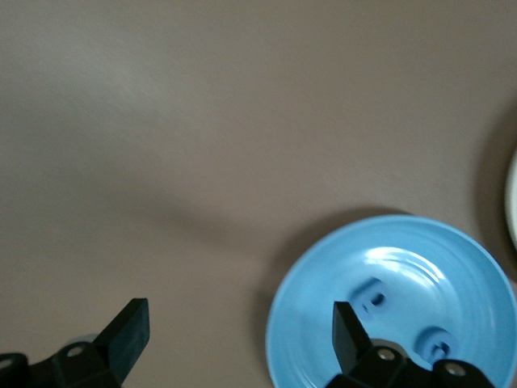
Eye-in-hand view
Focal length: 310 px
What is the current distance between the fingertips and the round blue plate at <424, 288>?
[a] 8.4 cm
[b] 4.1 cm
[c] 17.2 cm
c
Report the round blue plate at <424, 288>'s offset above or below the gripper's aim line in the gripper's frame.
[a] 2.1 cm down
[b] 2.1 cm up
a
